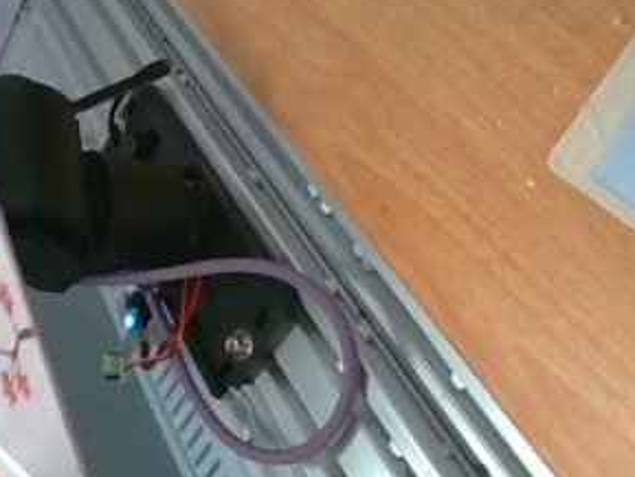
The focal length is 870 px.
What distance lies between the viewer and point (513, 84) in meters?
0.341

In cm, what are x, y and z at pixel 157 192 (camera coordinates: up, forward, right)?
(2.3, 42.5, -8.0)

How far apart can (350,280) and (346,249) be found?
1.4 cm

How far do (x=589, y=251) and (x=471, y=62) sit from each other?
0.092 metres

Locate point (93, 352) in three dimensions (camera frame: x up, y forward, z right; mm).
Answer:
(-73, 534, -142)

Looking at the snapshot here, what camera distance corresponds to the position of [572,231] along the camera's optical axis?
31.6cm

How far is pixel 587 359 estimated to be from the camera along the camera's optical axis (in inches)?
12.07

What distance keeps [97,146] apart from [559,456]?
35.2 cm

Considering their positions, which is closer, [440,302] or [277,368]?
[440,302]

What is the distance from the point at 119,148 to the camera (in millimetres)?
507

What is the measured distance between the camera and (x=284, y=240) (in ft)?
1.374

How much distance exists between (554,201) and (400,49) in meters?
0.103

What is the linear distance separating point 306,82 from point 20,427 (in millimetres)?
347

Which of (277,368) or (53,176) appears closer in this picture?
(53,176)

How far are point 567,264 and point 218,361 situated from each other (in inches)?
7.19

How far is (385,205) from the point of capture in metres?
0.380

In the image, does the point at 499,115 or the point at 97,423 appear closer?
the point at 499,115

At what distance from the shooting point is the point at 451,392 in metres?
0.346

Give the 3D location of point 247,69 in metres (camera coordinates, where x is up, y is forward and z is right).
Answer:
(0.089, 0.461, -0.038)

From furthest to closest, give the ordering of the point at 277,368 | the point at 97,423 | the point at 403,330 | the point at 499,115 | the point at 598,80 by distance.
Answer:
the point at 97,423 → the point at 277,368 → the point at 403,330 → the point at 499,115 → the point at 598,80

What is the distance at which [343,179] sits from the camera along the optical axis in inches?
15.70

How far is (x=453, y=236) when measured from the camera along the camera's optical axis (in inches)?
13.86

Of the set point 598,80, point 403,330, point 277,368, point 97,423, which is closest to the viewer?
point 598,80
